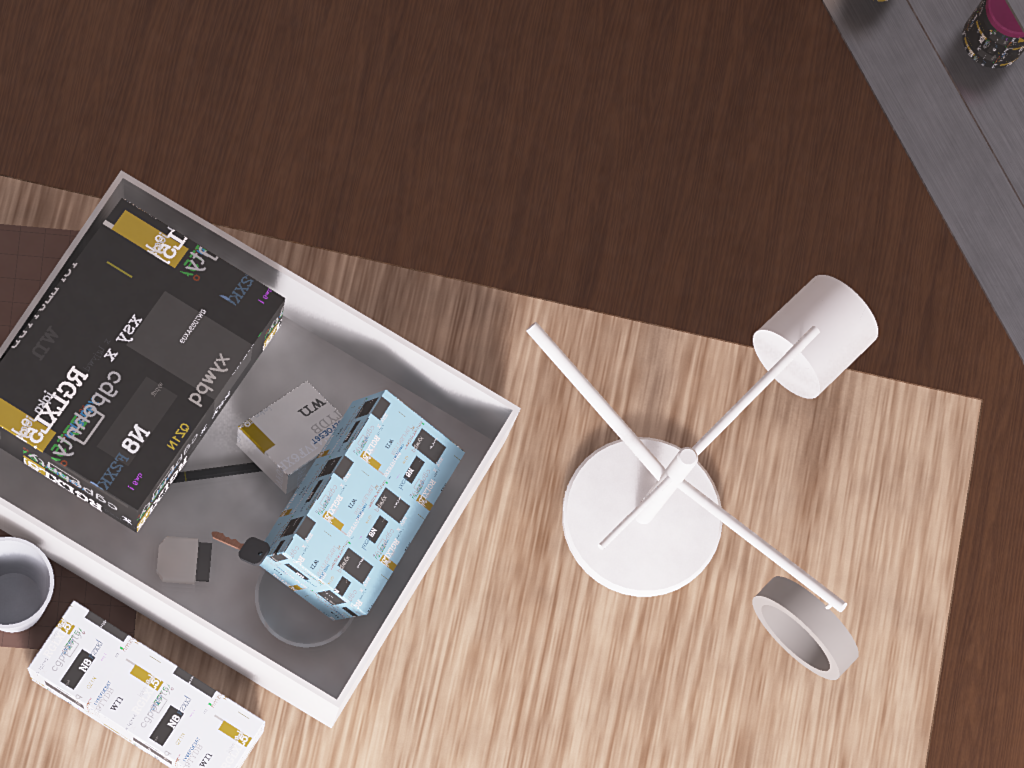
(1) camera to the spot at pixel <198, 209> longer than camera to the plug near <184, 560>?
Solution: yes
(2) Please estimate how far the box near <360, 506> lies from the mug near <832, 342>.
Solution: approx. 0.43 m
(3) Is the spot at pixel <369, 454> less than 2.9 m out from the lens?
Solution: yes
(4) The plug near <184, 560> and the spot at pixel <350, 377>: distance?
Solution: approx. 0.22 m
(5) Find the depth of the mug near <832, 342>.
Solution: approx. 2.24 m
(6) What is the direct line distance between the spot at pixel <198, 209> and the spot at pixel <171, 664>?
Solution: approx. 1.23 m
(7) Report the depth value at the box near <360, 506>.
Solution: approx. 2.20 m
